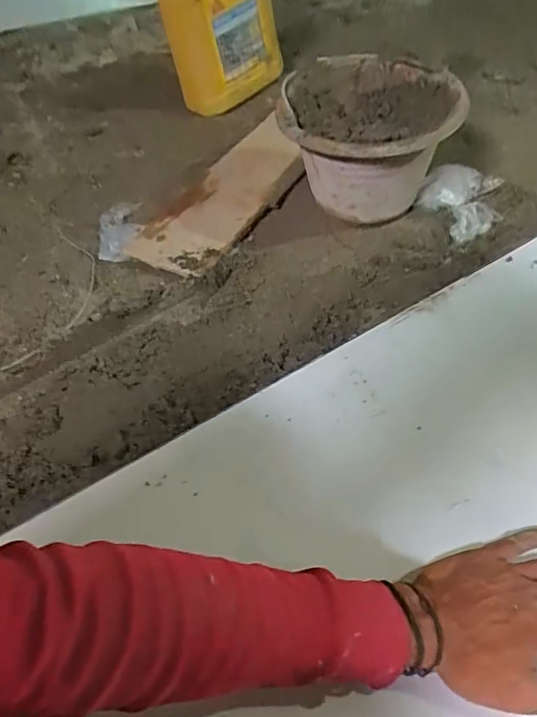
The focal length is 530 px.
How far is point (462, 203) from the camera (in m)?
0.787
